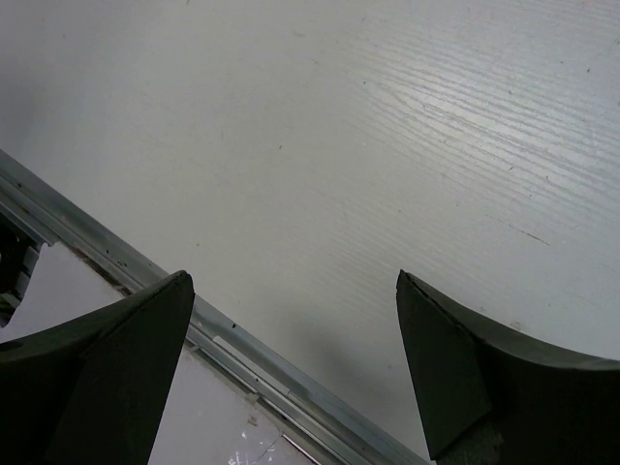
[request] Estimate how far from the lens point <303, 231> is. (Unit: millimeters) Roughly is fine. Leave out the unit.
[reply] 268
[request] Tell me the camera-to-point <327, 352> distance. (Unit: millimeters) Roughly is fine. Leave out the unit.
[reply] 266
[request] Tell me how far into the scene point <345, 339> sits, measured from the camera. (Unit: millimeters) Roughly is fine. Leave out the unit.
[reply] 260
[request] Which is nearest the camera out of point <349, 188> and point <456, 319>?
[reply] point <456, 319>
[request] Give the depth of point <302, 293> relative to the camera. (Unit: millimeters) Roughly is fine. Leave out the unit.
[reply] 271
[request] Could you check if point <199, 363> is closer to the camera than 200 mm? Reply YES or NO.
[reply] NO
